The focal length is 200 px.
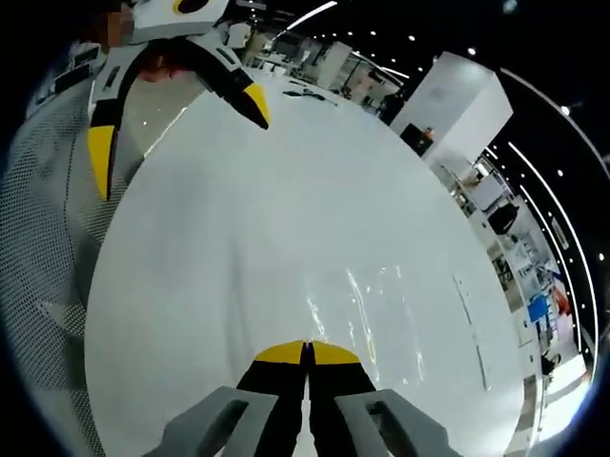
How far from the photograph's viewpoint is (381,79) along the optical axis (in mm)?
4266

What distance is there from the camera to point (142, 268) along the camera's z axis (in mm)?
132

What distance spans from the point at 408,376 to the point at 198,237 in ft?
0.912

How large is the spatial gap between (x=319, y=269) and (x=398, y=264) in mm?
144

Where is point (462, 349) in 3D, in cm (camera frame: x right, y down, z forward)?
(28.3, 19.2, 24.0)

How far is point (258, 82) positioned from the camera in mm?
650

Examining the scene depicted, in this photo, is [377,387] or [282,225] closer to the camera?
[377,387]

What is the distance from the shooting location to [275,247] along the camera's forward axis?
20.8 cm

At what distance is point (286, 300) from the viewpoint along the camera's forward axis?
0.179 m

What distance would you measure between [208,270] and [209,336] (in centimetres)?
5.8

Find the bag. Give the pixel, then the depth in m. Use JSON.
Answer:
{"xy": [376, 305], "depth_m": 0.220}

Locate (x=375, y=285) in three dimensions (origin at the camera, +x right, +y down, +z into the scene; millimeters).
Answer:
(86, 52, 236)

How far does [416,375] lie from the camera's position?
180mm

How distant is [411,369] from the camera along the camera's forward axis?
0.183 metres

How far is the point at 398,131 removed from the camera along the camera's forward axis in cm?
237.4

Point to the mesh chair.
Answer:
(43, 238)

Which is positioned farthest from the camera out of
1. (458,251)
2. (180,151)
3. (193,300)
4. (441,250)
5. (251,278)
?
(458,251)

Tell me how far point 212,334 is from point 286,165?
267mm

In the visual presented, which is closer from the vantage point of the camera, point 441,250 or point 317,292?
point 317,292
